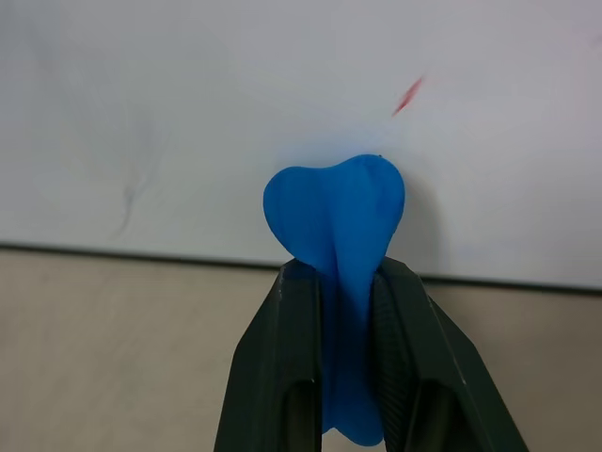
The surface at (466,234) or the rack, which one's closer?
Rack not found
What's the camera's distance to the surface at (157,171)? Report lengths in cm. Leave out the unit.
11.6
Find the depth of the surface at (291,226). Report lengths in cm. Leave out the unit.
8.6
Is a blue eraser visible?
Yes
